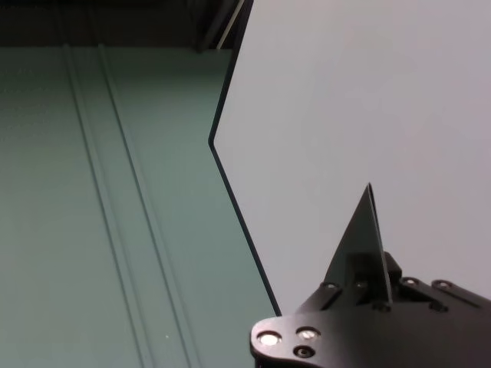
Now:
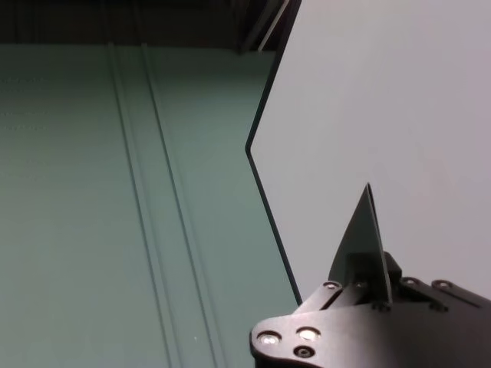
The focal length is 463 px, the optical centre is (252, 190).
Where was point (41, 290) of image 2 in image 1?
[4, 296]
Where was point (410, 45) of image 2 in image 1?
[359, 32]
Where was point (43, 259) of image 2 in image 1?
[4, 264]
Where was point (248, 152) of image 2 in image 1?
[212, 144]
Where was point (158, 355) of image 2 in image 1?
[128, 354]
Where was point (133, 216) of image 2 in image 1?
[96, 217]
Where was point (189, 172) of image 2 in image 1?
[153, 171]
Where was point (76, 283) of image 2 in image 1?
[40, 287]
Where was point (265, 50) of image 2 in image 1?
[223, 48]
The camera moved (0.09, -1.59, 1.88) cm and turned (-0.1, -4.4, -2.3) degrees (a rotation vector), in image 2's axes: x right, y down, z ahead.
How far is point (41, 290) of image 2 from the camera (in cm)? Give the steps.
Match in image 1: (4, 296)
Lens distortion: small
Without the rotation = (4, 296) rotated by (0.1, 4.4, 2.3) degrees = (44, 282)
Parallax in y = 282 - 290 = -8 px, too small to triangulate
Depth ≈ 121.5 cm
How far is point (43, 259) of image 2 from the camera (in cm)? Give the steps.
Match in image 1: (4, 264)
Lens distortion: small
Without the rotation = (4, 264) rotated by (0.1, 4.4, 2.3) degrees = (45, 252)
Parallax in y = 252 - 259 = -7 px, too small to triangulate
Depth ≈ 126.9 cm
